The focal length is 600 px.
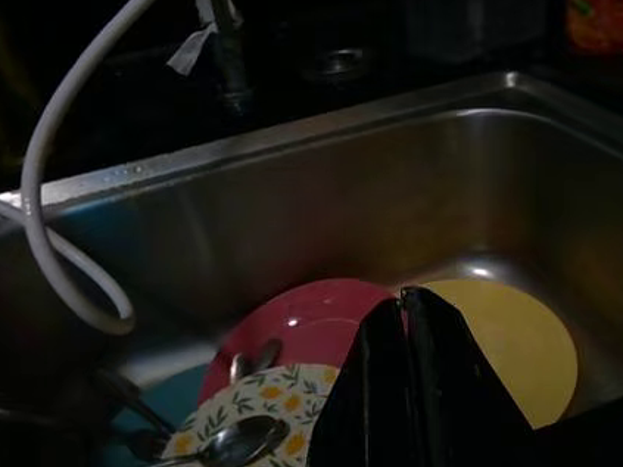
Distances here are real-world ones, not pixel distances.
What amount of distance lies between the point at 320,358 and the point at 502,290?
19.1 centimetres

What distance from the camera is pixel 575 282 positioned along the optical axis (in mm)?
518

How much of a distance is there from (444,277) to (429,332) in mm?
541

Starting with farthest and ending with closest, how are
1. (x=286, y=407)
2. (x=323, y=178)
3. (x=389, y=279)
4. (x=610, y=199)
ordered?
(x=389, y=279), (x=323, y=178), (x=286, y=407), (x=610, y=199)

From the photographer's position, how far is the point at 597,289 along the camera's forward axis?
0.489 m

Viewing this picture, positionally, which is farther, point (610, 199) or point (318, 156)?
point (318, 156)

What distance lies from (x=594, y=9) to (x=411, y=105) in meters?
0.178

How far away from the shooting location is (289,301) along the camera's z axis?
60.0cm

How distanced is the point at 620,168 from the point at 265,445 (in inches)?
13.43

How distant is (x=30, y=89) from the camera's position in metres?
0.523

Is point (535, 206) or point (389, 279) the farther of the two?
point (389, 279)

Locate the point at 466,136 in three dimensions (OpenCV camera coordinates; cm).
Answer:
(14.6, -9.2, 55.3)

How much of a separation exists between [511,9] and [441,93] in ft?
0.365

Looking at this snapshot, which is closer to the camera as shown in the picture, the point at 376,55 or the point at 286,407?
the point at 286,407

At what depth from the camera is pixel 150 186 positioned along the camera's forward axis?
1.747 ft

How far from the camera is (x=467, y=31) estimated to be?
1.857 feet

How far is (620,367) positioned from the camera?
1.526 feet

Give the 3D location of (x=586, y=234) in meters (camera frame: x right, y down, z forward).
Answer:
(0.231, 0.001, 0.483)

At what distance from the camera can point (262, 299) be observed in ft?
1.988

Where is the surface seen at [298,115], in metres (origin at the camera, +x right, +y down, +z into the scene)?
(-0.011, -0.110, 0.558)

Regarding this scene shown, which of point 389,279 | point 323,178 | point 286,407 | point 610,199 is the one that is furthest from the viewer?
point 389,279

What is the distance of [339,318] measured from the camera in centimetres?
56.8

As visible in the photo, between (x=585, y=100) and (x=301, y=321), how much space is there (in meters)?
0.327
